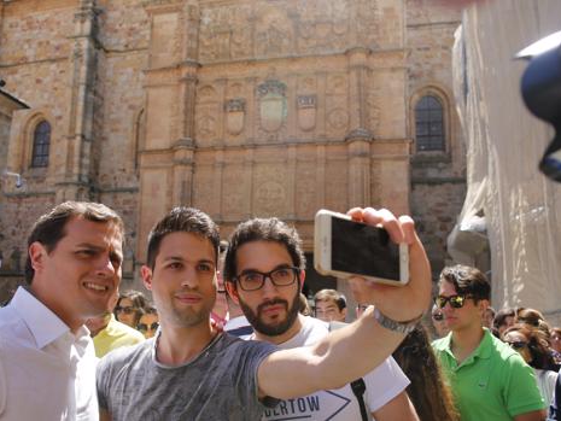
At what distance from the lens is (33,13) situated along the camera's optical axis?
27095mm

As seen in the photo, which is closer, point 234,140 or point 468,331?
point 468,331

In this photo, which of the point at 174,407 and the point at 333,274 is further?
the point at 174,407

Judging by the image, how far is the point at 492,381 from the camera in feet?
10.8

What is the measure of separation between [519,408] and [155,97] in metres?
20.1

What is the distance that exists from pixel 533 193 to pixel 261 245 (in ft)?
28.3

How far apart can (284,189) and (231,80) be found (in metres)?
4.84

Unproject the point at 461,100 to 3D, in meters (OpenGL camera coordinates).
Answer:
(5.19, 3.16, -16.36)

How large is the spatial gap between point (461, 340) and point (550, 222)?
595cm

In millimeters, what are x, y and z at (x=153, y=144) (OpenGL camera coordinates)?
(-4811, 2518, -21073)

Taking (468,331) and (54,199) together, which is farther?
(54,199)

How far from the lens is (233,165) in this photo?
20.5m

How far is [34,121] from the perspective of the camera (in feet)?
85.7

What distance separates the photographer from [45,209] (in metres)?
24.9

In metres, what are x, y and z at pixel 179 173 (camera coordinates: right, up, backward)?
(-3.73, 1.37, -20.45)

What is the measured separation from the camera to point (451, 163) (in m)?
21.7

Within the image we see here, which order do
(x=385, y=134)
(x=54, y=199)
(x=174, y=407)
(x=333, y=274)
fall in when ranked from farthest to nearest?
(x=54, y=199)
(x=385, y=134)
(x=174, y=407)
(x=333, y=274)

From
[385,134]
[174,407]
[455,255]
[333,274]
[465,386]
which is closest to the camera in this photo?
[333,274]

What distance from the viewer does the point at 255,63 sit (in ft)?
69.0

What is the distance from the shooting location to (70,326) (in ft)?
6.93

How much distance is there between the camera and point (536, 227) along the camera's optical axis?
9.45 m

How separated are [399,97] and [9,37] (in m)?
19.5

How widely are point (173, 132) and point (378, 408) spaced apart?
19874 mm
